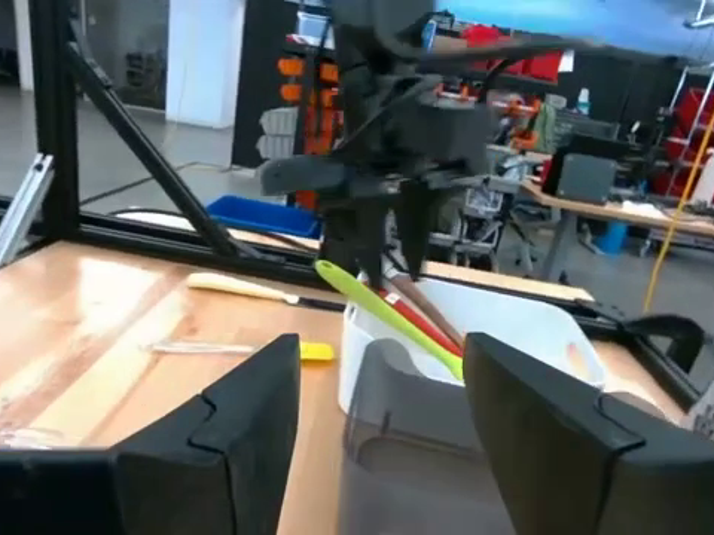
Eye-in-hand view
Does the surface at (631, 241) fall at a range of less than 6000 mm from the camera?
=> yes
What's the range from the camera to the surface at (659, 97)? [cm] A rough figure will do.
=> 400 cm
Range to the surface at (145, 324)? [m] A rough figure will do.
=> 0.46 m
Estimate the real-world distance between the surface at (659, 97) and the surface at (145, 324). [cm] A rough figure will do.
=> 465 cm
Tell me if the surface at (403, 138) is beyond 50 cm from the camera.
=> no
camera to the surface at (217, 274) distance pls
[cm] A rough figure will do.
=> 59 cm
